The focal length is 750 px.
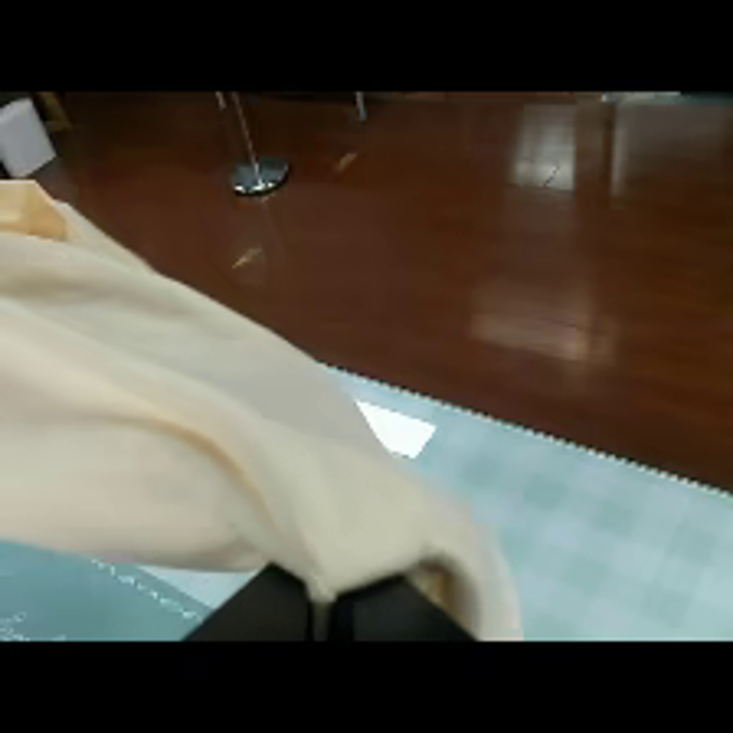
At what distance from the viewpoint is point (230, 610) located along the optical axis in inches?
5.64

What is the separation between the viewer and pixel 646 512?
758 mm

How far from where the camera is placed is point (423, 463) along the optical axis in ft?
2.819

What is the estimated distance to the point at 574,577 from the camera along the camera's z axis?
2.407 ft

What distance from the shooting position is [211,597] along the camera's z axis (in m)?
0.808

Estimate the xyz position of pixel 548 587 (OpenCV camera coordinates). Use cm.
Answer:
(22.5, 17.6, 73.3)

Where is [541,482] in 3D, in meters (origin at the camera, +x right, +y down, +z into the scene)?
(0.240, 0.081, 0.807)

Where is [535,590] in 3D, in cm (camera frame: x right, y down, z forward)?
(21.2, 18.0, 73.4)

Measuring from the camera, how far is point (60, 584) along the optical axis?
33.95 inches

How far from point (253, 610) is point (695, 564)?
0.688m

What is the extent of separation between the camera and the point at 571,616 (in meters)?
0.711

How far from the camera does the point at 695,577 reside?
70.6 centimetres

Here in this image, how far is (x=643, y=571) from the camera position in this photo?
721mm

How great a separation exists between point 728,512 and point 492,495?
22.5 centimetres

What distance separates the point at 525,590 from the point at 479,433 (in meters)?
0.200

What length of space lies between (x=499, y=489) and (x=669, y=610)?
0.201 meters
